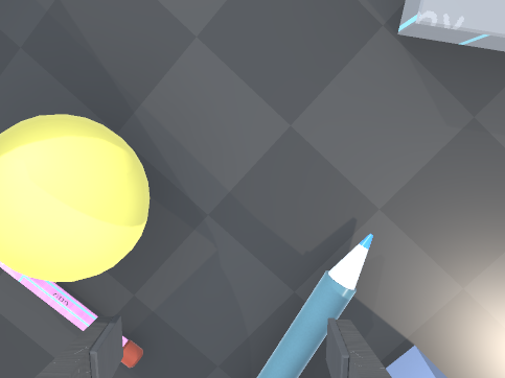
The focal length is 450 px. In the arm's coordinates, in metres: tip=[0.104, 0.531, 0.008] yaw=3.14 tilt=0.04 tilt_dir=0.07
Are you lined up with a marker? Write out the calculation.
Marker: pixel (295, 350)
Spot straight below the gripper: (230, 304)
Error right in the picture ≈ 0.026 m
Error up in the picture ≈ -0.013 m
Picture right, in the arm's axes = (cos(yaw), sin(yaw)) = (cos(3.14), sin(3.14)) = (-1.000, 0.002)
Picture up, in the arm's axes = (-sin(yaw), cos(yaw)) = (-0.002, -1.000)
Move = error right × picture right + error up × picture up = 0.026 × (-1.000, 0.002) + (-0.013) × (-0.002, -1.000) = (-0.026, 0.013) m
Target = tip + move = (0.104, 0.531) + (-0.026, 0.013) = (0.078, 0.544) m
Distance to move = √((-0.026)² + 0.013²) = 0.029 m
Lined up (within 0.02 m)? 0.029 ≥ 0.02, so no
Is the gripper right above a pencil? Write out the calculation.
Pencil: pixel (62, 303)
Spot straight below the gripper: (230, 304)
Error right in the picture ≈ -0.069 m
Error up in the picture ≈ 0.003 m
Picture right, in the arm's axes = (cos(yaw), sin(yaw)) = (cos(3.14), sin(3.14)) = (-1.000, 0.002)
Picture up, in the arm's axes = (-sin(yaw), cos(yaw)) = (-0.002, -1.000)
Move = error right × picture right + error up × picture up = -0.069 × (-1.000, 0.002) + 0.003 × (-0.002, -1.000) = (0.069, -0.003) m
Target = tip + move = (0.104, 0.531) + (0.069, -0.003) = (0.173, 0.528) m
Distance to move = √(0.069² + (-0.003)²) = 0.069 m
Lined up (within 0.02 m)? 0.069 ≥ 0.02, so no
